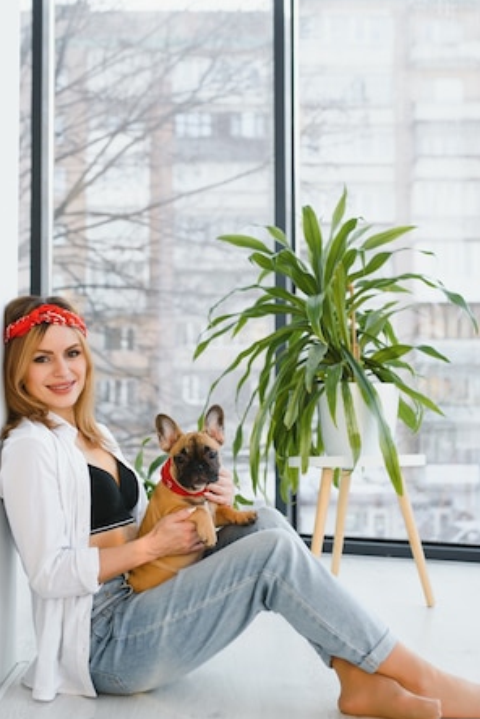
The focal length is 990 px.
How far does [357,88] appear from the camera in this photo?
425cm

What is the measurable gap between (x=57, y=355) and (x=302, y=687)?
1.01 metres

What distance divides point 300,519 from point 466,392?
90 centimetres

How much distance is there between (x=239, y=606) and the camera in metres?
2.16

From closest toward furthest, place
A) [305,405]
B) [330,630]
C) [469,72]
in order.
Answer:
[330,630]
[305,405]
[469,72]

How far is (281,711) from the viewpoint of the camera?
2.23 meters

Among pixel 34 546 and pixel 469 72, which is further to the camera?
pixel 469 72

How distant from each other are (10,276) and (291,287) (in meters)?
1.84

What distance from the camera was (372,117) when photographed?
4243 millimetres

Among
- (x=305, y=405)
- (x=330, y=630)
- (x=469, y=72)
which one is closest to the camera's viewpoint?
(x=330, y=630)

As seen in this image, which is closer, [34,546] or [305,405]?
[34,546]

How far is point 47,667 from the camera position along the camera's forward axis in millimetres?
2257

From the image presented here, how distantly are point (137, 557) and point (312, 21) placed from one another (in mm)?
2849

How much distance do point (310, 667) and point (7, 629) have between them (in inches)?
31.0

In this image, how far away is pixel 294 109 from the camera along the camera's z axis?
426 centimetres

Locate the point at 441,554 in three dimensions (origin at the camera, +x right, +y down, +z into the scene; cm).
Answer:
(83, 81, 409)

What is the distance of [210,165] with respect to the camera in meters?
4.31

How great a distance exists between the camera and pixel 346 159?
168 inches

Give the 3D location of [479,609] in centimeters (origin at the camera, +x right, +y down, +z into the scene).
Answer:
(79, 82, 325)

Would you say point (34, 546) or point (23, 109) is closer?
point (34, 546)

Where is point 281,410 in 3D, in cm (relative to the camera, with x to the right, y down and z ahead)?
(14, 18, 343)

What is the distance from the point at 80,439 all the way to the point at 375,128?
7.71 feet

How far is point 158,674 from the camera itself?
7.35 feet
